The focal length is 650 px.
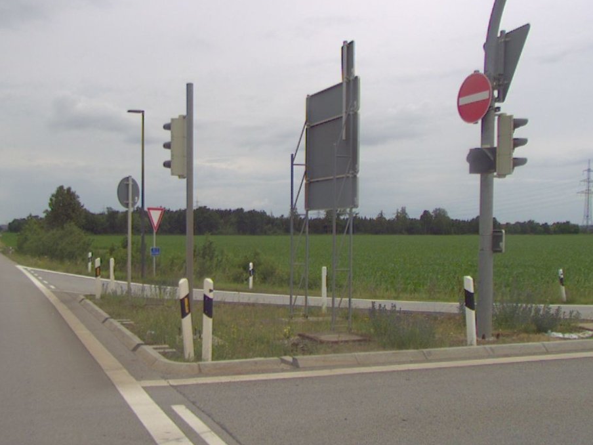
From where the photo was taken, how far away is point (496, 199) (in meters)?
10.7

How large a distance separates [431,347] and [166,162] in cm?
490

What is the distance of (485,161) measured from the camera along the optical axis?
34.1 feet

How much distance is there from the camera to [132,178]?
1555cm

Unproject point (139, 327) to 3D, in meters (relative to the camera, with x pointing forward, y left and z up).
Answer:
(10.73, 2.66, -1.70)

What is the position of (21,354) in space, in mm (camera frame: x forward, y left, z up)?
(7808, 3481, -1614)

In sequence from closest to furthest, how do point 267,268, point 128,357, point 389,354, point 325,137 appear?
point 128,357 < point 389,354 < point 325,137 < point 267,268

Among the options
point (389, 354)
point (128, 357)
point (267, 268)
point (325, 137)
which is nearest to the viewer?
point (128, 357)

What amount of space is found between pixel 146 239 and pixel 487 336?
25893 millimetres

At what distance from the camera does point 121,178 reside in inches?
604

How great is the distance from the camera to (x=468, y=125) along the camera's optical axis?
10.7 metres

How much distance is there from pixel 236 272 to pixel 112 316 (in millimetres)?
15721

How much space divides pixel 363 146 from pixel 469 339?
4117 mm

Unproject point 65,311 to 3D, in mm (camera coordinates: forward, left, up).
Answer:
(12948, 4792, -1762)

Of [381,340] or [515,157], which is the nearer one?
[381,340]

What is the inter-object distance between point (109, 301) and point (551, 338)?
8.85 metres

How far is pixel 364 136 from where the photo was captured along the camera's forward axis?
1217 cm

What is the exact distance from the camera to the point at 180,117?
10.3 m

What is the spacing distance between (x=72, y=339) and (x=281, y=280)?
16.7 m

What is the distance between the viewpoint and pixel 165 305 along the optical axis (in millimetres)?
14286

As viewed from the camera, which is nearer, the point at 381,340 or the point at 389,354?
the point at 389,354

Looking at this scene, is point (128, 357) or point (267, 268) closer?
point (128, 357)

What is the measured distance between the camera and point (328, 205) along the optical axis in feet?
43.2
